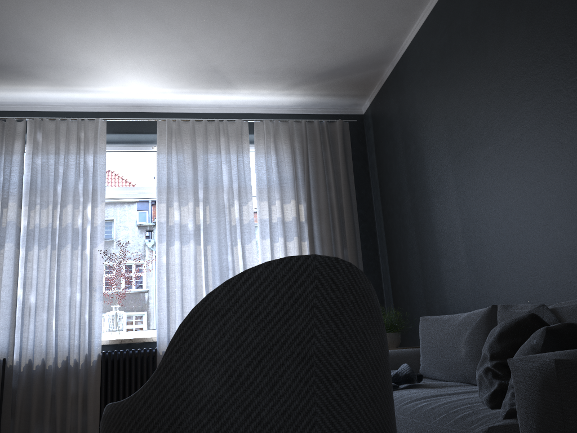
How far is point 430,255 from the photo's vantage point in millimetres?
3726

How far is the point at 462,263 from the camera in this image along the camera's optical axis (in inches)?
129

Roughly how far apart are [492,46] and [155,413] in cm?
280

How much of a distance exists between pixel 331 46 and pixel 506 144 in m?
1.83

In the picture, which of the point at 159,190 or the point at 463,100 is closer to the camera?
the point at 463,100

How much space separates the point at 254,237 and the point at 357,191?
1167 mm

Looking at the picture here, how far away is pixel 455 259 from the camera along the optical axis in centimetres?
336

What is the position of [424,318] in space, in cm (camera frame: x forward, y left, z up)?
(315, -85, -59)

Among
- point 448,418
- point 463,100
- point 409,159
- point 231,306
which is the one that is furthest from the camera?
point 409,159

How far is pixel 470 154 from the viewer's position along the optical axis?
3.14m

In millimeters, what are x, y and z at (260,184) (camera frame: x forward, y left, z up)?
(4595, 262, 371)

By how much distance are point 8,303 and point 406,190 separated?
3.37 meters

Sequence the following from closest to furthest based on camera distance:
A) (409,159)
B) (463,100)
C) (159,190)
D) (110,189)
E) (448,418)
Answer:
(448,418) < (463,100) < (409,159) < (159,190) < (110,189)

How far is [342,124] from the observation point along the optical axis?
15.8ft

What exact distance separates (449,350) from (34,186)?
3.53m

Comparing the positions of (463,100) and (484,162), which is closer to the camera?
(484,162)

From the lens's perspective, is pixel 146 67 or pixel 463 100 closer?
pixel 463 100

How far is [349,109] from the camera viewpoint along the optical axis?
5.11 metres

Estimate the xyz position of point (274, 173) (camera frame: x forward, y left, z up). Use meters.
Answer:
(4.65, 0.13, 0.47)

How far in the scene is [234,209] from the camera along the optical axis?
4445 mm

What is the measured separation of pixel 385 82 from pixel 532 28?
2.05 metres

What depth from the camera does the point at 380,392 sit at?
97cm

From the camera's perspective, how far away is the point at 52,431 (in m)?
3.83
